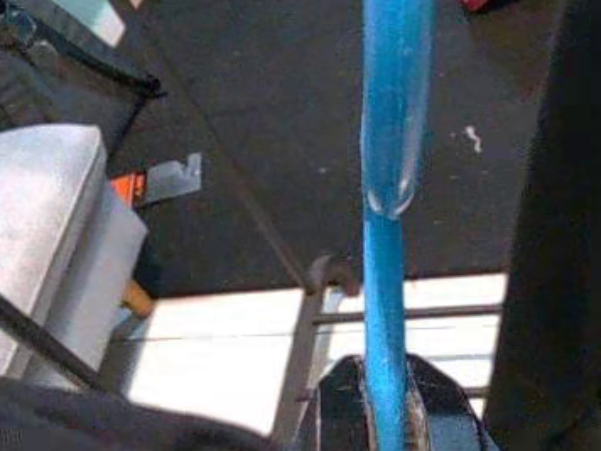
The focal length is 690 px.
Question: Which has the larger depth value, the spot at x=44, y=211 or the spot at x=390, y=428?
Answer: spot at x=44, y=211

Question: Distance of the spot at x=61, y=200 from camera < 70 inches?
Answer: Yes

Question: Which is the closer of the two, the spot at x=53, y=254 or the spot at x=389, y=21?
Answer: spot at x=389, y=21

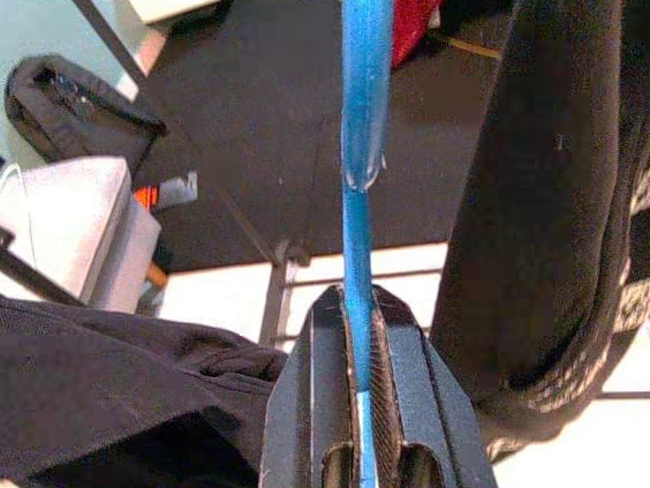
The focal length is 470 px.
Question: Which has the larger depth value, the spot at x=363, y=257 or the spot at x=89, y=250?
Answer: spot at x=89, y=250

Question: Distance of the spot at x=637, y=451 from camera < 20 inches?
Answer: No

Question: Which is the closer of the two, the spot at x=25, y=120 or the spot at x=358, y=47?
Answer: spot at x=358, y=47

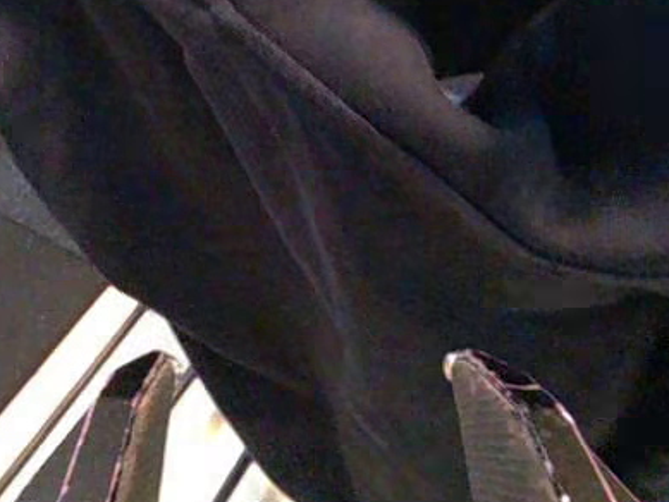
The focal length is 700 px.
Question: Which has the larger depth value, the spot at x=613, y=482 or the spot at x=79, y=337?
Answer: spot at x=79, y=337

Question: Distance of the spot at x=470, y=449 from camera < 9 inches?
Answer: Yes

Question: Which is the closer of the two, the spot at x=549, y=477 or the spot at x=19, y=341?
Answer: spot at x=549, y=477

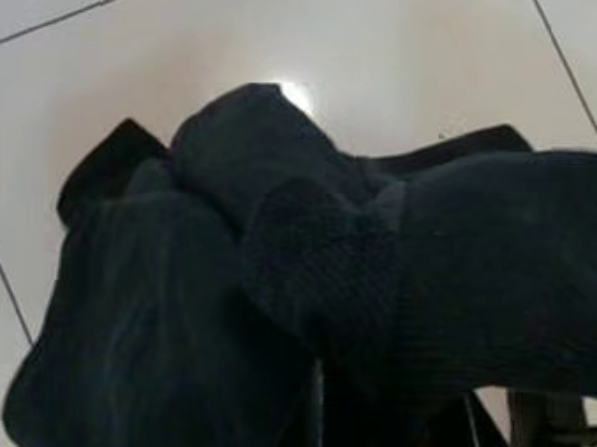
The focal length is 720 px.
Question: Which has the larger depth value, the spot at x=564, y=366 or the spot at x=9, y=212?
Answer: spot at x=9, y=212

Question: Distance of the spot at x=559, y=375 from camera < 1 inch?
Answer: No

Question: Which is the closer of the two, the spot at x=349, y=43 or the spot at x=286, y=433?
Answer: spot at x=286, y=433

